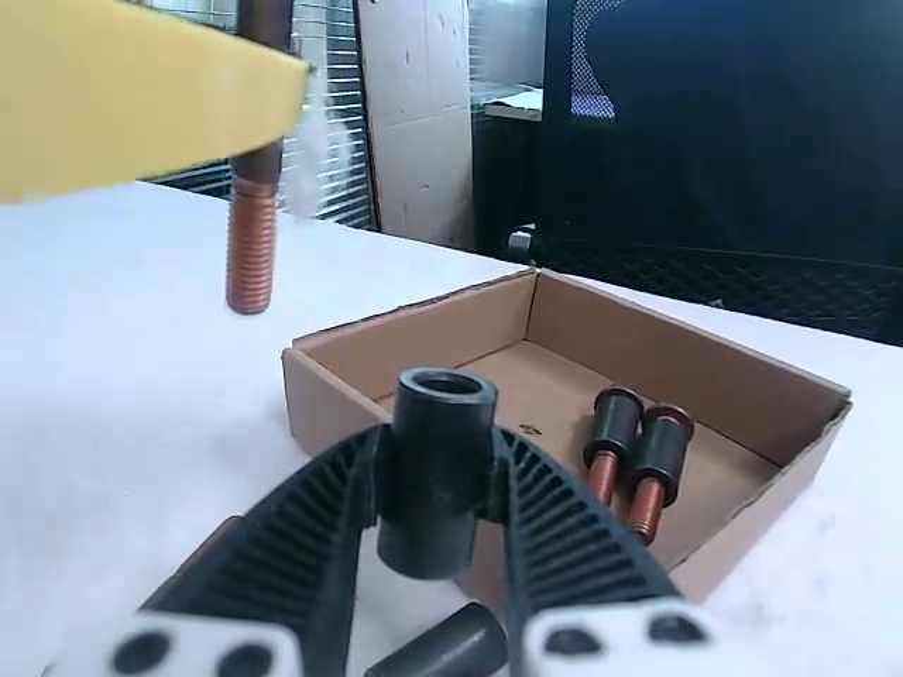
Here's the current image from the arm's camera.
[request] Is the bare copper bolt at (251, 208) at a smaller or larger distance from the camera than the box at (543, 334)? Select closer or farther.
a: farther b: closer
[reply] b
[request] Versus the box at (543, 334), is the bare copper bolt further right or further left in the image?
a: right b: left
[reply] b
[request] Which way in the image, up or down, should the robot move the box at (543, 334) to put it at the bare copper bolt?
a: down b: up
[reply] b
